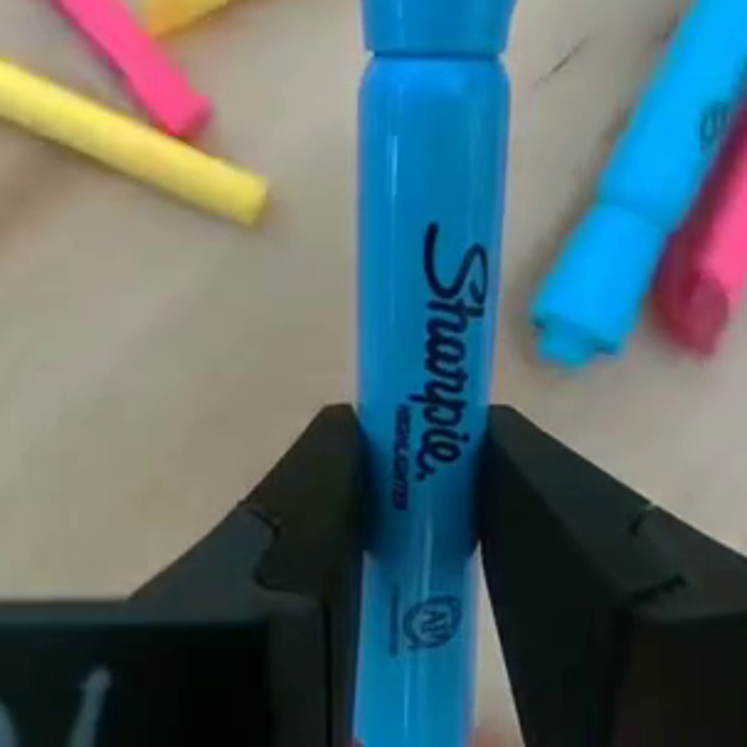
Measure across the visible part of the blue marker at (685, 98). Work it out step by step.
Real size ~ 1.6 cm
Edge pixels: (652, 81), (729, 121)
Size in the image = sqrt((729 - 652)**2 + (121 - 81)**2) = 87 px
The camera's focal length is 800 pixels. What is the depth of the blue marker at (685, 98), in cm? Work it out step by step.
Distance from the camera = focal length * real size / size in the image = 800 * 1.6 / 87 = 14.7 cm
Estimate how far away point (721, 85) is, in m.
0.146
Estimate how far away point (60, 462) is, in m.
0.149
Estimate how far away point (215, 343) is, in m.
0.152
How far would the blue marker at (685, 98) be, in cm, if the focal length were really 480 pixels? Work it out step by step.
Distance from the camera = focal length * real size / size in the image = 480 * 1.6 / 87 = 8.8 cm
